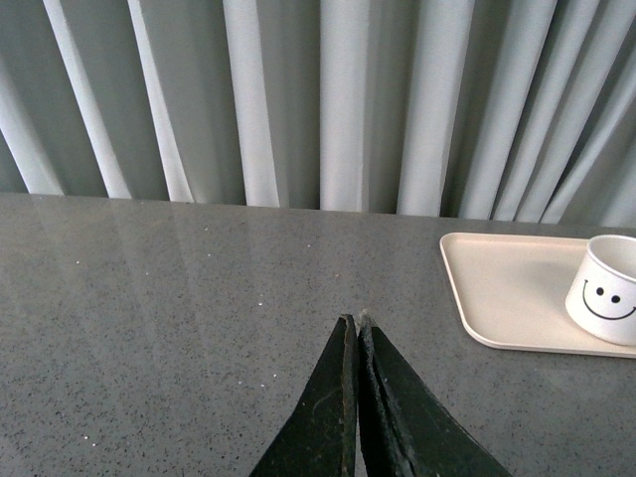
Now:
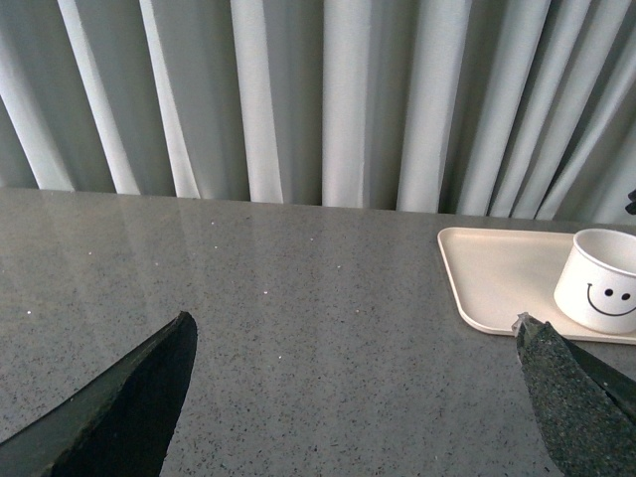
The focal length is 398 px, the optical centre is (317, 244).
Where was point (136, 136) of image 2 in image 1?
[127, 139]
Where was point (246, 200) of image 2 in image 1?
[242, 204]
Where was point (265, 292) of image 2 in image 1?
[260, 304]
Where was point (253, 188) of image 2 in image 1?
[249, 191]
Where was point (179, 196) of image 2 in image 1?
[172, 200]
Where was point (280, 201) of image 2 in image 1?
[277, 205]
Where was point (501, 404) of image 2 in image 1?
[509, 427]
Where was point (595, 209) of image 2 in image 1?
[602, 212]
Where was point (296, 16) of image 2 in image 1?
[291, 13]
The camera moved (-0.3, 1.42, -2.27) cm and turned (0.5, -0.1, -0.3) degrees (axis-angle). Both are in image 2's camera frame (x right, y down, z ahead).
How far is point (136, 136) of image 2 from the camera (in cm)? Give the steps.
Match in image 1: (127, 139)
Lens distortion: small
With the camera's turn undone = (127, 139) rotated by (-0.5, 0.1, 0.3) degrees = (129, 142)
Shift in x = 129 - 136 = -7 px, too small to triangulate
Depth by eye ~ 67.5 cm
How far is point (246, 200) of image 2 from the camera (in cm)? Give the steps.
Match in image 1: (242, 204)
Lens distortion: small
With the camera's turn undone = (242, 204) rotated by (-0.5, 0.1, 0.3) degrees = (243, 207)
Shift in y = 207 - 200 = 7 px, too small to triangulate
Depth by eye ~ 73.9 cm
